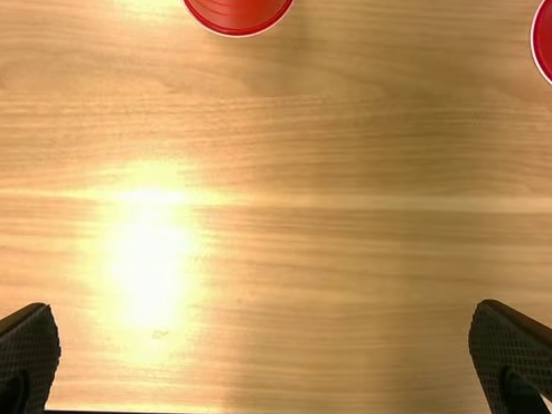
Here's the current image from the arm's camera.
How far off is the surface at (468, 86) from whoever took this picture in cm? It's about 34.5 cm away.
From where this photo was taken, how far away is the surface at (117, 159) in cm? Roughly 33.5 cm.
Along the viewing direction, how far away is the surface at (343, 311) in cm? Maybe 36.1 cm.
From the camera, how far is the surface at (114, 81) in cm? 32.8 cm or so.
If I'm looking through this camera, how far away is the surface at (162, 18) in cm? It's roughly 32.4 cm from the lens.
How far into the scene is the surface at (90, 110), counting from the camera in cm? That's 32.9 cm.
